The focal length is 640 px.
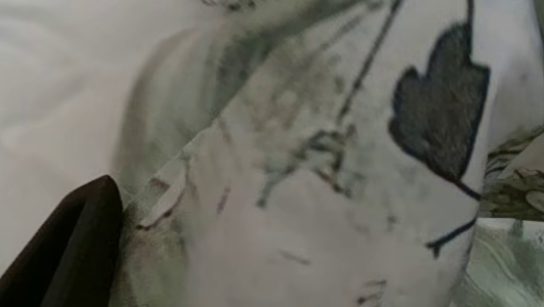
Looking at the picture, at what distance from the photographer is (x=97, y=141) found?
0.34 metres

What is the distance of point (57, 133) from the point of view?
0.34 metres

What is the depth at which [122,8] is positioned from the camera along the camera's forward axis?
0.38 meters

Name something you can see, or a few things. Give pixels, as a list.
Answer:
- shirt (288, 246)

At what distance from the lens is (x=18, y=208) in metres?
0.32

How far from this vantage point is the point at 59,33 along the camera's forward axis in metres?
0.36

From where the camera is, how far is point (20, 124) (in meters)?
0.34

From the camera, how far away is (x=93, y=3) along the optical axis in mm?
377

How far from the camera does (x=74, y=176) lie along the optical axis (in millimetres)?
327
